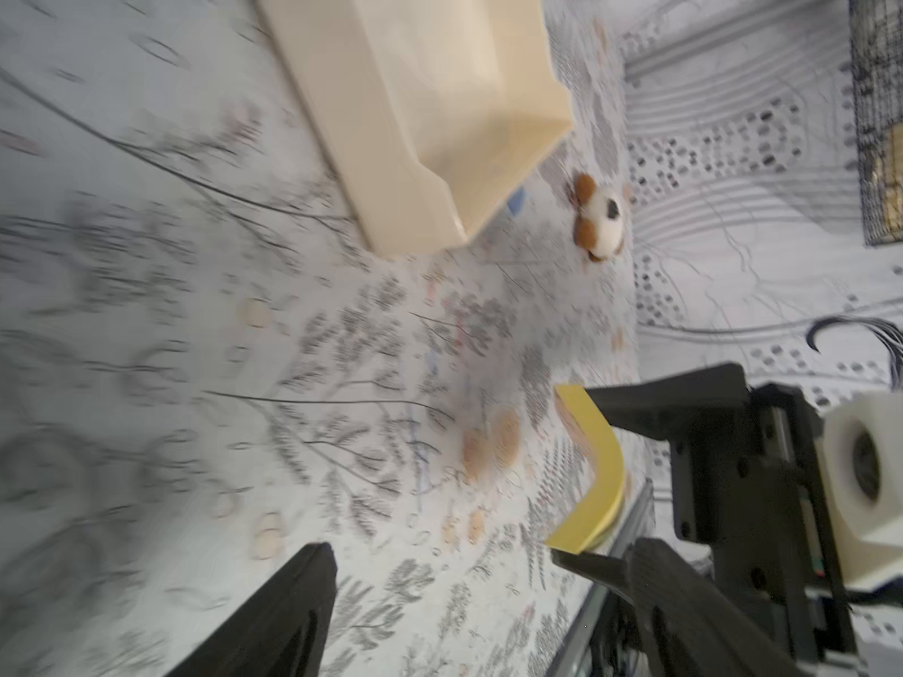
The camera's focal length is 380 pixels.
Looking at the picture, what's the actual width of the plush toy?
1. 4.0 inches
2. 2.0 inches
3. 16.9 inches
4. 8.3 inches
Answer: 2.
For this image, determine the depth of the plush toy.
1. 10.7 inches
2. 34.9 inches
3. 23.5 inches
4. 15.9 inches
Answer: 4.
